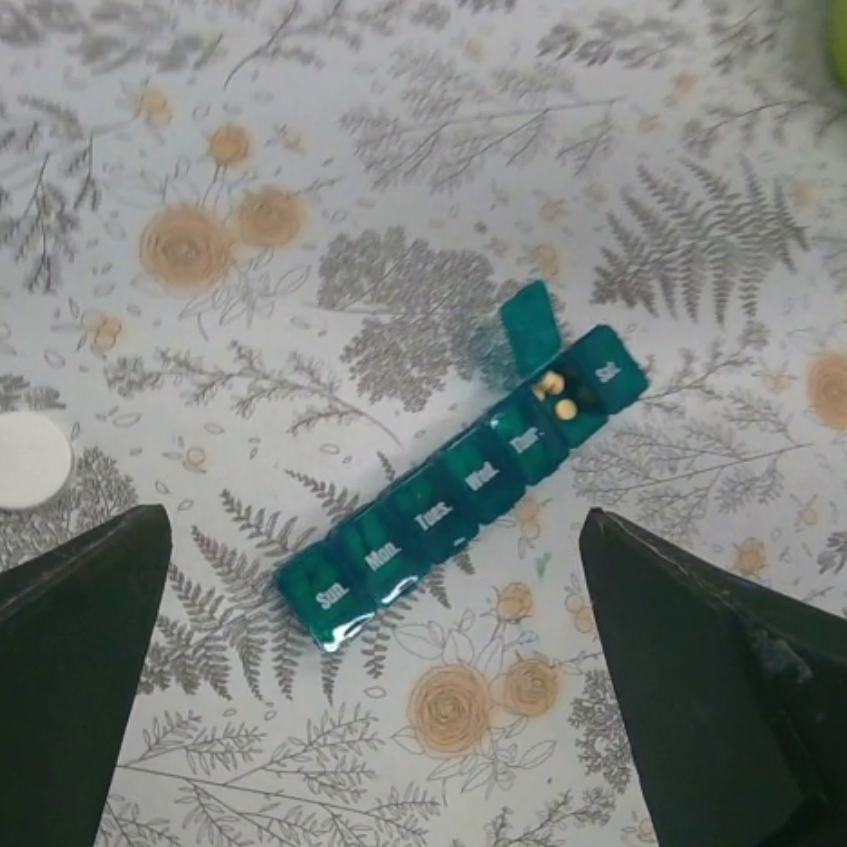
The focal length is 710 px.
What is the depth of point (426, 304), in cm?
34.3
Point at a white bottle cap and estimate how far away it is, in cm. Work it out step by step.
Position in the image: (17, 462)
Endpoints: (19, 413), (19, 509)
Span in pixels = 509 - 413 = 96 px
True span ≈ 3.8 cm
Distance from the camera = focal length × true span / span in pixels = 710 × 3.8 / 96 = 28.1 cm
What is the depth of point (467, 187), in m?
0.359
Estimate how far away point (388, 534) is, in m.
0.296
